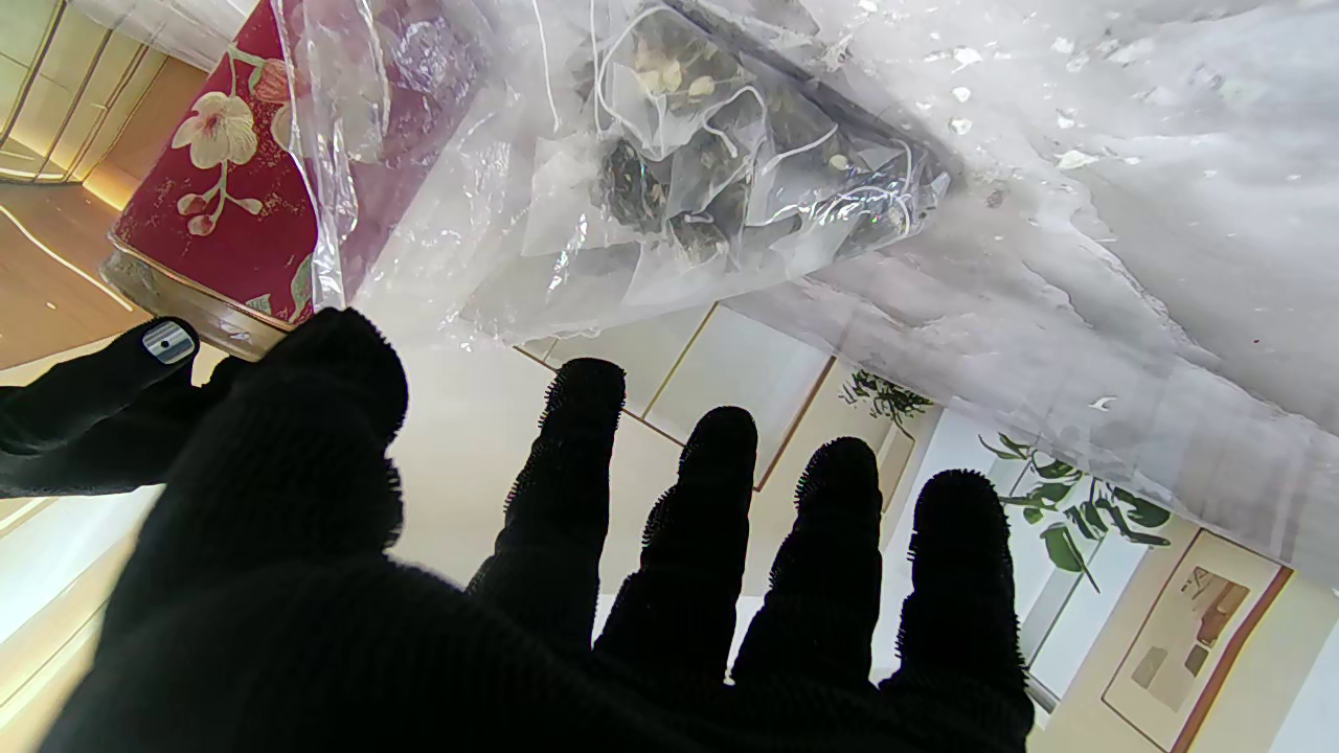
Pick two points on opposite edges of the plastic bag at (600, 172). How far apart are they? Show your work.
Actual size ~ 21.0 cm
Edge pixels: (304, 172), (944, 172)
Size in the image = 944 - 304 = 640 px
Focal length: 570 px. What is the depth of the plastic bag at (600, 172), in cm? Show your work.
Depth = focal length * actual size / size in the image = 570 * 21.0 / 640 = 18.7 cm
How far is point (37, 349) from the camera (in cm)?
71.8
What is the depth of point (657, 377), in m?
0.511
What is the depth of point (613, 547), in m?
0.483
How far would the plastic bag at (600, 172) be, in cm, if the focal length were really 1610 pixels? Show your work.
Depth = focal length * actual size / size in the image = 1610 * 21.0 / 640 = 52.8 cm
